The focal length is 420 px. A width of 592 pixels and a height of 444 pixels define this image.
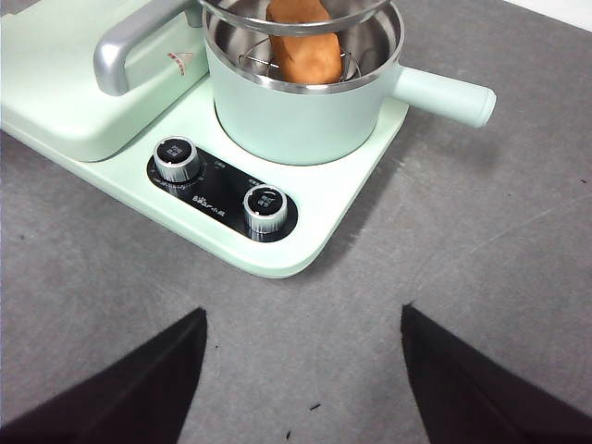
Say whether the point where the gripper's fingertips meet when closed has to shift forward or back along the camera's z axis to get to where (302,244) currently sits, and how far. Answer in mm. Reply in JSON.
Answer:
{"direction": "forward", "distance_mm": 195}

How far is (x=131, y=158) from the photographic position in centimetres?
34.6

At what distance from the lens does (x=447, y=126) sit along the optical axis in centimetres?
47.3

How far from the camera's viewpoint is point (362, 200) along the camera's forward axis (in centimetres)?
41.1

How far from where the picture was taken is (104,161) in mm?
343

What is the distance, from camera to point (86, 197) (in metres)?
0.389

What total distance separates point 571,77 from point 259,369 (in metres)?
0.524

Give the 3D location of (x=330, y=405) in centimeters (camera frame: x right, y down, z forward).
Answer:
(2.0, 13.8, 31.2)

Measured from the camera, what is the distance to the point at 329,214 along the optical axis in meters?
0.335

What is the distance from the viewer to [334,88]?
0.289m

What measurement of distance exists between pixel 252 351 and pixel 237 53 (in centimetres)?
25.4

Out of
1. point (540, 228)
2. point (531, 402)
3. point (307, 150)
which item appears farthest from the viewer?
point (540, 228)

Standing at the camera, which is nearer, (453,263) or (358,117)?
(358,117)

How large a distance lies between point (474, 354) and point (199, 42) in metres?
0.371

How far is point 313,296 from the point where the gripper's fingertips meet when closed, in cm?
23.5

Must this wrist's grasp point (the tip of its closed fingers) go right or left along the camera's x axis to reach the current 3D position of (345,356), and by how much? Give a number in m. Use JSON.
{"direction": "right", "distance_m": 0.032}

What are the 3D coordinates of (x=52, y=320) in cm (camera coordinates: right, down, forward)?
(-19.7, 7.8, 32.8)

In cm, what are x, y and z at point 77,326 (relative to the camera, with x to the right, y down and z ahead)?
(-17.6, 8.3, 32.7)

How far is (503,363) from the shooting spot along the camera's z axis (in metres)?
0.338

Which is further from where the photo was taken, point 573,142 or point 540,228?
point 573,142

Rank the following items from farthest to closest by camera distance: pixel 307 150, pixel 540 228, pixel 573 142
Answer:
1. pixel 573 142
2. pixel 540 228
3. pixel 307 150

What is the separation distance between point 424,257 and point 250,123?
0.196 metres

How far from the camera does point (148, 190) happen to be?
0.332m

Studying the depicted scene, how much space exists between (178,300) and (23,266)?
13.3 centimetres

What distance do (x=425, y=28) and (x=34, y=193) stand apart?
1.660 feet

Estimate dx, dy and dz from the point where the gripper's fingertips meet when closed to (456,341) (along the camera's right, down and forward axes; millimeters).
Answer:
(35, -1, -25)

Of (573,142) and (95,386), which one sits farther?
(573,142)
